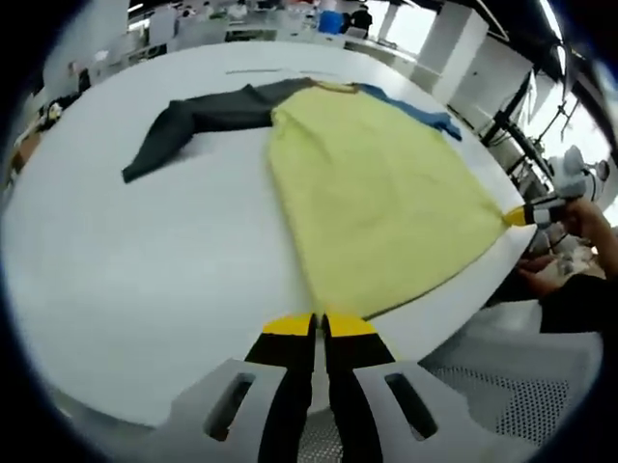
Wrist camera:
- camera to the spot at (288, 73) distance pls
A: 366 mm
B: 1446 mm
C: 727 mm
- A
- Depth reading at the spot at (230, 240)?
A: 470 mm
B: 264 mm
C: 840 mm
D: 148 mm
- D
- From the camera's viewpoint, is the spot at (443, 99) closer in than the spot at (402, 117)?
A: No
B: Yes
- A
- Of the spot at (183, 285) and the spot at (338, 65), which one is farther from the camera?
A: the spot at (338, 65)
B: the spot at (183, 285)
- A
- Tell me how far into the scene the spot at (266, 90) sits, measured from the camera.
A: 287 mm
B: 526 mm
C: 157 mm
D: 962 mm
- A
- Let me check the distance from the spot at (266, 90) to the spot at (183, 285).
A: 582 mm
B: 322 mm
- B
